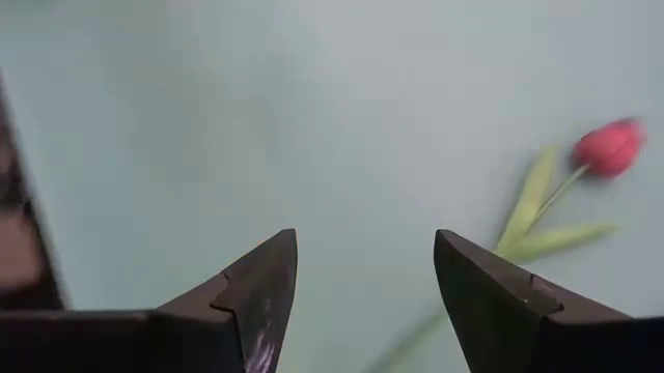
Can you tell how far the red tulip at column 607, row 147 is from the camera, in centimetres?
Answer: 24.0
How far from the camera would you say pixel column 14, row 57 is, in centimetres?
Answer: 43.3
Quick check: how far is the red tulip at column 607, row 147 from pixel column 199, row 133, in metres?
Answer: 0.355
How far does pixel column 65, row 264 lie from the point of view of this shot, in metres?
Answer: 0.343
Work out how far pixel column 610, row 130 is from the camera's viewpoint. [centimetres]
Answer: 24.3
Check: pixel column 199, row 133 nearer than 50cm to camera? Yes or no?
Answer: yes
